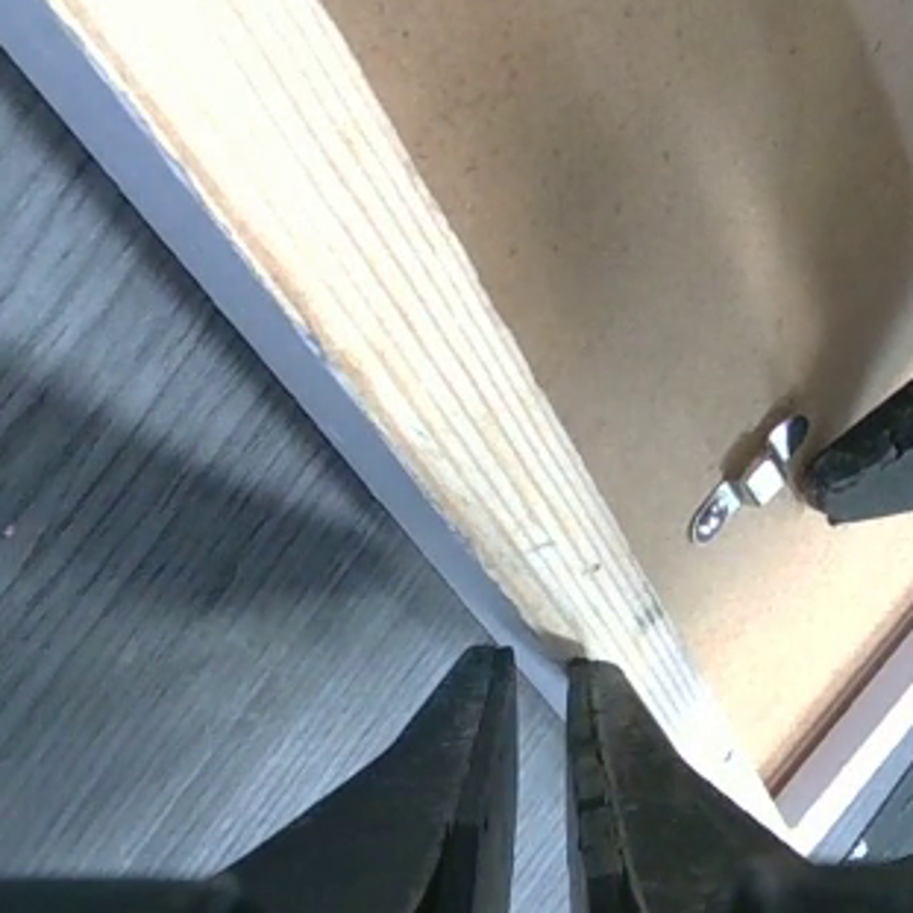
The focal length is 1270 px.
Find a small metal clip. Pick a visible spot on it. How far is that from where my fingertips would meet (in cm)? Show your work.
Where the fingertips would meet: at (532, 674), depth ~ 14.9 cm
Small metal clip: at (758, 485), depth ~ 17.6 cm
Ahead = object depth - fingertip depth = 17.6 - 14.9 = 2.7 cm
Right of the fingertips ~ 3.1 cm
Down from the fingertips ~ -2.3 cm
Straight-line distance = sqrt(ahead**2 + right**2 + down**2) = sqrt(2.7**2 + 3.1**2 + (-2.3)**2) = 4.7 cm
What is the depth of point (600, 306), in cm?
13.8
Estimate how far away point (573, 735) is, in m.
0.117
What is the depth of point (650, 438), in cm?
15.6
